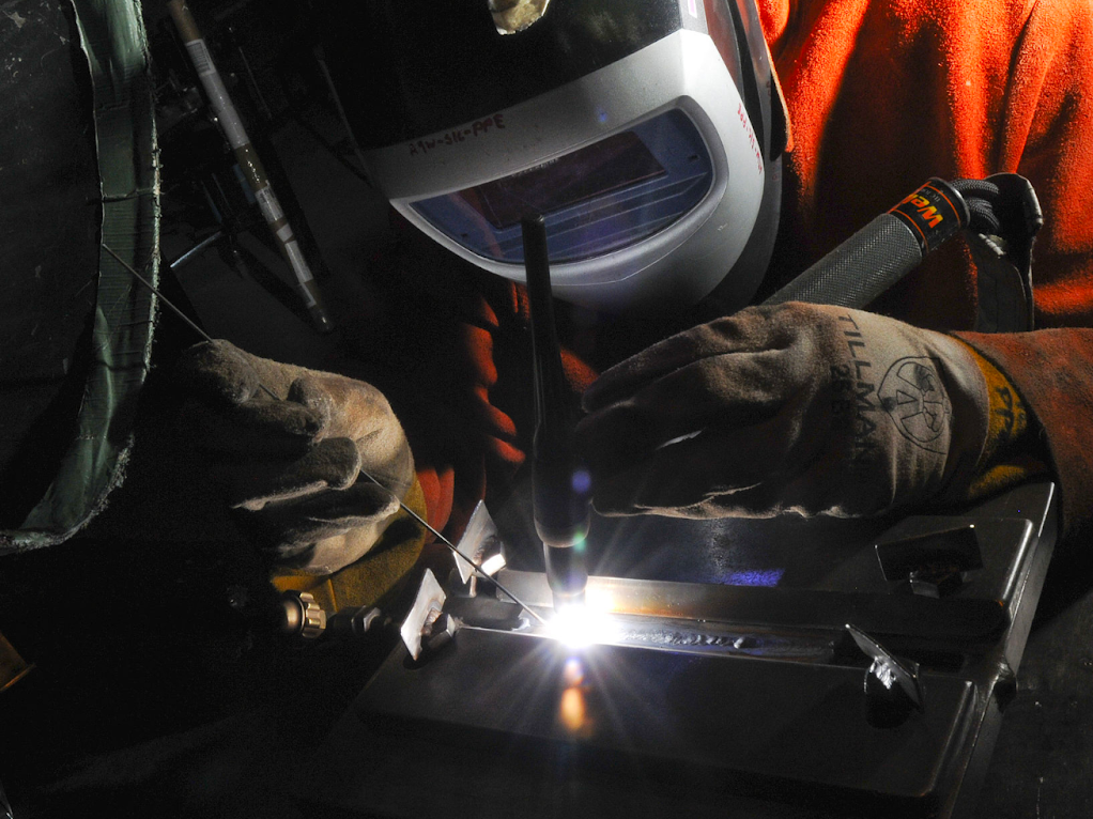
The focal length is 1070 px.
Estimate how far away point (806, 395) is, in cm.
45.7
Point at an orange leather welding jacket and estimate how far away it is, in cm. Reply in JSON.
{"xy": [985, 93], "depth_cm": 60.4}
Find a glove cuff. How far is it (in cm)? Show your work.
Pixel: (964, 413)
Edges: (959, 340), (964, 498)
Size in pixels = √((964 − 959)² + (498 − 340)²) = 158 px
True size ≈ 7.0 cm
Distance from the camera = focal length × true size / size in pixels = 1070 × 7.0 / 158 = 47.4 cm
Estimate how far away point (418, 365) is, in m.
0.746
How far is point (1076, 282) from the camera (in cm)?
56.1
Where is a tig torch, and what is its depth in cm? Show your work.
Pixel: (818, 281)
Edges: (536, 451), (1029, 189)
Size in pixels = √((1029 − 536)² + (451 − 189)²) = 558 px
True size ≈ 26.5 cm
Distance from the camera = focal length × true size / size in pixels = 1070 × 26.5 / 558 = 50.8 cm
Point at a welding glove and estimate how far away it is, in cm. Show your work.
Pixel: (788, 417)
Edges: (579, 434), (986, 403)
Size in pixels = √((986 − 579)² + (434 − 403)²) = 408 px
True size ≈ 17.5 cm
Distance from the camera = focal length × true size / size in pixels = 1070 × 17.5 / 408 = 45.9 cm
